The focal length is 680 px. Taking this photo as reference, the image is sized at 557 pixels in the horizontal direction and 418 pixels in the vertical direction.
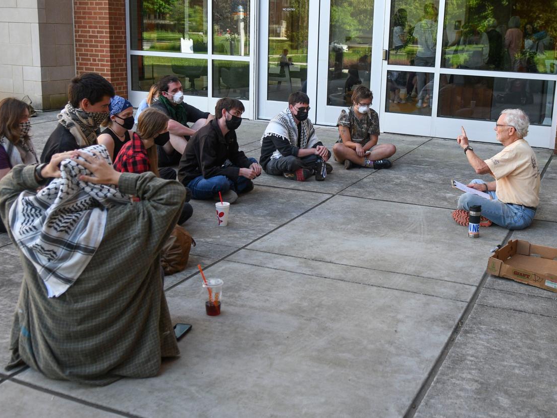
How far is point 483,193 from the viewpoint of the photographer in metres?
6.55

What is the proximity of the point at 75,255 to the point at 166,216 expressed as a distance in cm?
49

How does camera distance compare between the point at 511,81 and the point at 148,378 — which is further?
the point at 511,81

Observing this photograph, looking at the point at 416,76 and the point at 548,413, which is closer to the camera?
the point at 548,413

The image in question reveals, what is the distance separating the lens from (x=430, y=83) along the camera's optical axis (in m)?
10.7

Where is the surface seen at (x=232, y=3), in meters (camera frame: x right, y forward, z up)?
(-0.82, 12.16, 3.69)

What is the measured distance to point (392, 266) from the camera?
17.9 feet

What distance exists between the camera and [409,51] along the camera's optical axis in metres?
10.8

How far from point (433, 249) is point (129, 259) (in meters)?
3.22

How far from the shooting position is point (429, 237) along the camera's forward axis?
6.18 meters

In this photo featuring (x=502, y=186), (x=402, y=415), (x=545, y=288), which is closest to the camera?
(x=402, y=415)

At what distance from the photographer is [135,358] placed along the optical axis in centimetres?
362

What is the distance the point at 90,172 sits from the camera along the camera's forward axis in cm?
338

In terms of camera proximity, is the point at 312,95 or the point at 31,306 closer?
the point at 31,306

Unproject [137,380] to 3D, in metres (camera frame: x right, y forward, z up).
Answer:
(-0.75, 3.61, -0.91)

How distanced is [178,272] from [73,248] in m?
1.84

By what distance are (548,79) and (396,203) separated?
4.17 meters

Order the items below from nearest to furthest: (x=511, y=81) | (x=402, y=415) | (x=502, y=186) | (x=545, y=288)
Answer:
(x=402, y=415) < (x=545, y=288) < (x=502, y=186) < (x=511, y=81)

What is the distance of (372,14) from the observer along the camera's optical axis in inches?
431

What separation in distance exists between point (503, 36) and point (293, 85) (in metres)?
3.63

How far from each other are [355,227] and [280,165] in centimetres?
201

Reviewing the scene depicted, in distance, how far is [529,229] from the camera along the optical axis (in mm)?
6425

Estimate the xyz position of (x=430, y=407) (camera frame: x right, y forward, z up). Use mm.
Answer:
(764, 3414, -999)
